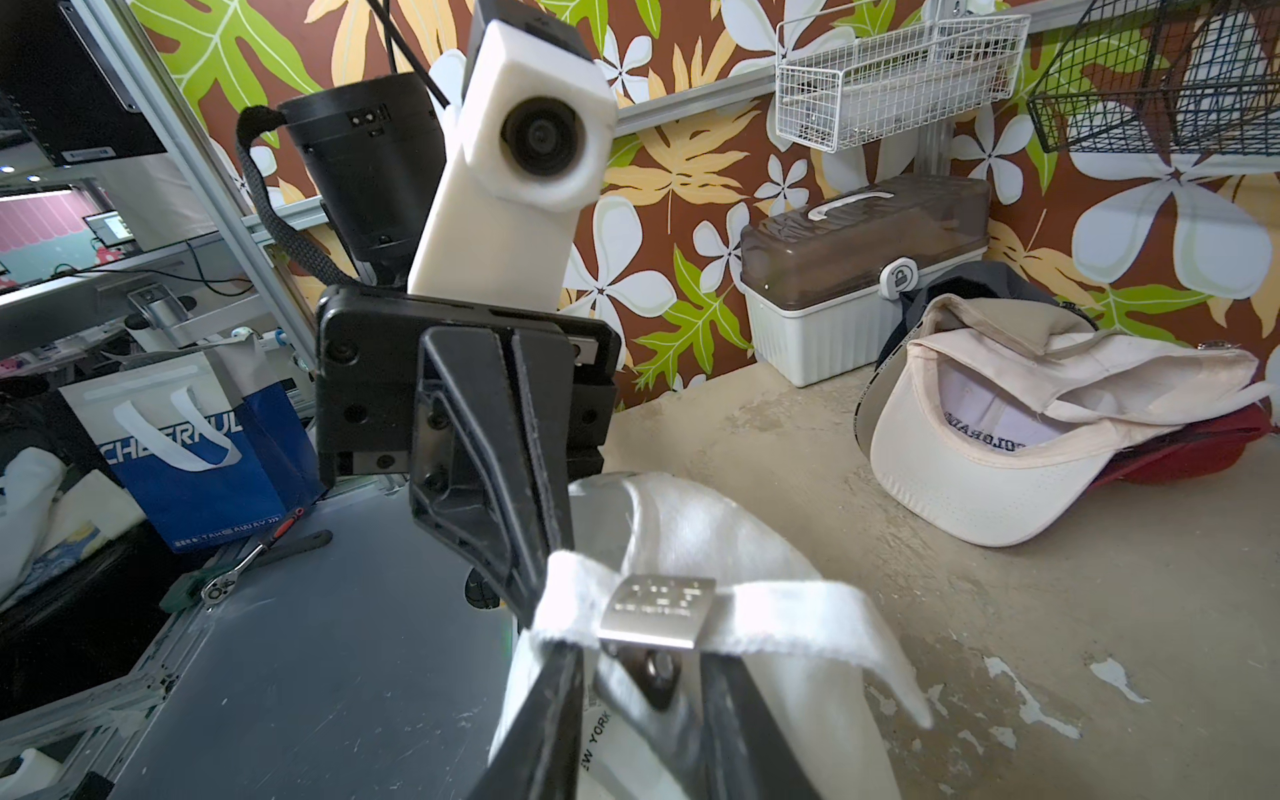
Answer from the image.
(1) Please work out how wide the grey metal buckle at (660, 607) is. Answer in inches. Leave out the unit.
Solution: 0.5
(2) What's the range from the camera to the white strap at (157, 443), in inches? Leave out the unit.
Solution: 25.3
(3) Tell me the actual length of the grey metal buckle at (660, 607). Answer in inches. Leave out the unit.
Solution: 0.8
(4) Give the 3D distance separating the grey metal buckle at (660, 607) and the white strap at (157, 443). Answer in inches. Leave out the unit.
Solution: 35.0
